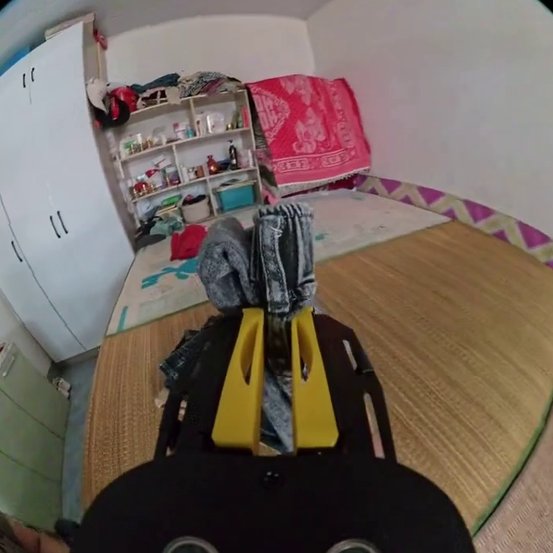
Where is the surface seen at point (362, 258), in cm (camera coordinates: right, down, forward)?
(53.9, -12.4, 135.7)

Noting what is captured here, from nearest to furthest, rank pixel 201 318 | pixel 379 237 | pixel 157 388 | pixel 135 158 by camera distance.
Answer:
pixel 157 388 < pixel 201 318 < pixel 379 237 < pixel 135 158

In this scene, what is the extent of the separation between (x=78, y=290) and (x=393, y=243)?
2.98 m

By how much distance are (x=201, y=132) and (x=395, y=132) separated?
235.9cm

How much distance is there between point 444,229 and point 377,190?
132.2cm

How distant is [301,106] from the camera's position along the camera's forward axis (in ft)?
7.77

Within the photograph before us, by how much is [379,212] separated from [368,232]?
568 millimetres

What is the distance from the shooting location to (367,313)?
0.94 m

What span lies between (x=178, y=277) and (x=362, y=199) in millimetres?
2217

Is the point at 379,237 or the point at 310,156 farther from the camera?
the point at 310,156

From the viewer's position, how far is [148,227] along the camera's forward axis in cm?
244.9

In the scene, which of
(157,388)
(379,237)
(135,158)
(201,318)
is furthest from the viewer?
(135,158)

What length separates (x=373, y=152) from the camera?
257.3 cm

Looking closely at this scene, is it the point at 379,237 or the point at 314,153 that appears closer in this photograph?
the point at 379,237

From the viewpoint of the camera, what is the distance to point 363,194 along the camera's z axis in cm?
272.0

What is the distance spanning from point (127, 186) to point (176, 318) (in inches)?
88.85

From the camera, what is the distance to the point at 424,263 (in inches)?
47.70

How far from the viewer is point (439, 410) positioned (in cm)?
50.9

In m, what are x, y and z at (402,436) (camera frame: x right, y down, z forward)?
(0.372, 0.453, 0.476)

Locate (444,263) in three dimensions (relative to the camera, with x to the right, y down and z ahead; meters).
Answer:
(1.063, -0.118, 1.189)

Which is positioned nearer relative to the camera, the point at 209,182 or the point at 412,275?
the point at 412,275

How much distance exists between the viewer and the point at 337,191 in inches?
114.98

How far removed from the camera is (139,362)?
33.96 inches
